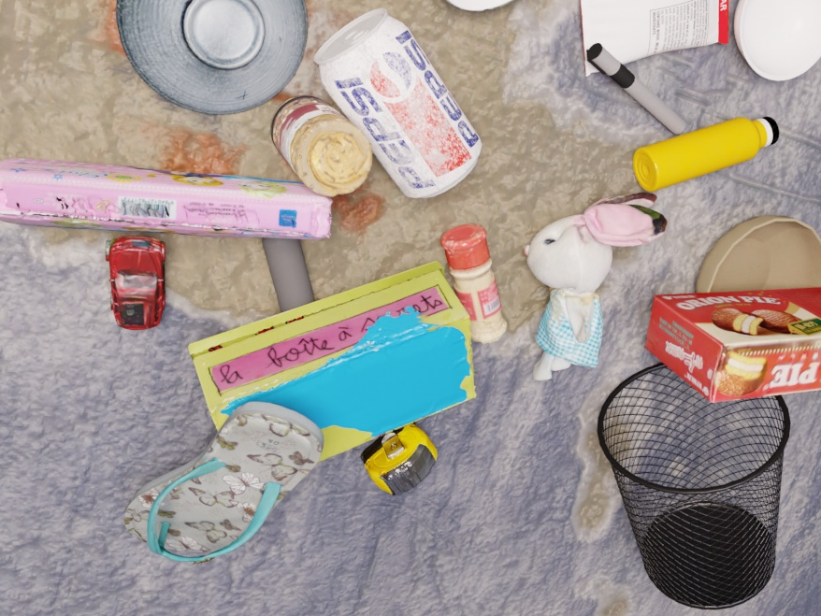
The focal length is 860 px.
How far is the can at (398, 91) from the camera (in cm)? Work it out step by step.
Edges: (344, 26), (454, 187)
Physical size ≈ 15.3 cm
Size in the image = √((454 - 344)² + (187 - 26)²) = 195 px
Depth = focal length × physical size / size in the image = 860 × 15.3 / 195 = 67.5 cm
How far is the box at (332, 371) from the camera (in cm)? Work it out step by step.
Edges: (209, 413), (470, 324)
Physical size ≈ 23.3 cm
Size in the image = √((470 - 209)² + (413 - 324)²) = 276 px
Depth = focal length × physical size / size in the image = 860 × 23.3 / 276 = 72.6 cm
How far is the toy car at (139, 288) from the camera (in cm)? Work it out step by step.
Edges: (135, 235), (135, 329)
Physical size ≈ 7.2 cm
Size in the image = 329 - 235 = 94 px
Depth = focal length × physical size / size in the image = 860 × 7.2 / 94 = 65.9 cm
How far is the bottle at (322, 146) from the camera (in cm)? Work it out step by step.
Edges: (280, 105), (361, 186)
Physical size ≈ 8.6 cm
Size in the image = √((361 - 280)² + (186 - 105)²) = 115 px
Depth = focal length × physical size / size in the image = 860 × 8.6 / 115 = 64.3 cm
